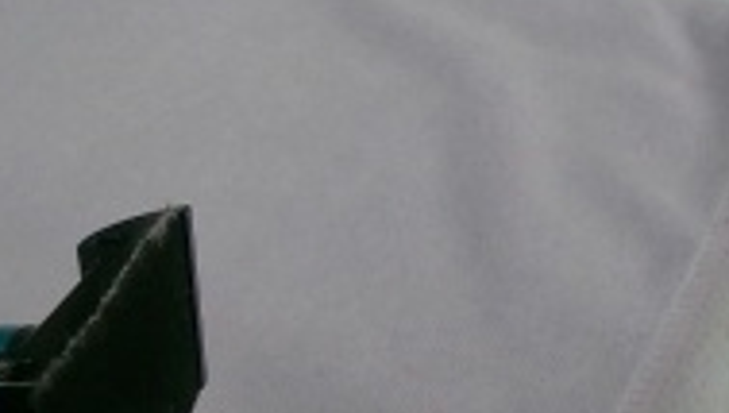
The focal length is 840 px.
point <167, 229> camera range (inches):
4
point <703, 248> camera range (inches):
7
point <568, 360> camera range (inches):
7
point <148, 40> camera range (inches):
11
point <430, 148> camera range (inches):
9
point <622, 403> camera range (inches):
6
